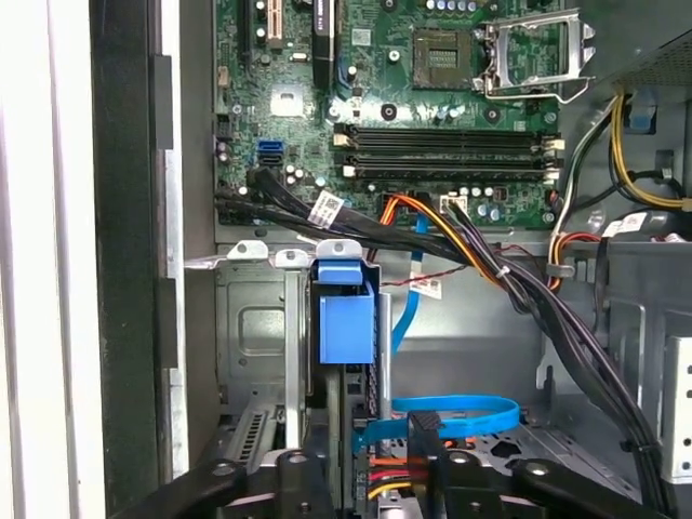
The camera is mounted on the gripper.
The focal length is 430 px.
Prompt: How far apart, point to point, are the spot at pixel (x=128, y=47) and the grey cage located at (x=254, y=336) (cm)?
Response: 21.7 cm

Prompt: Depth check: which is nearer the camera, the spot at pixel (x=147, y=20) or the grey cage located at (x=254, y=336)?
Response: the spot at pixel (x=147, y=20)

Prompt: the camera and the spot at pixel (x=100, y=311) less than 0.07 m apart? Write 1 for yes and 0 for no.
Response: 0

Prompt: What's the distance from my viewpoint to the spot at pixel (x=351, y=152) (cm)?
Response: 29.6 cm

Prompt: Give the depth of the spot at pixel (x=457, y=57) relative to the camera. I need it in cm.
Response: 30.2 cm

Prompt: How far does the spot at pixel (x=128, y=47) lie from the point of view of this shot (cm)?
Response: 13.9 cm

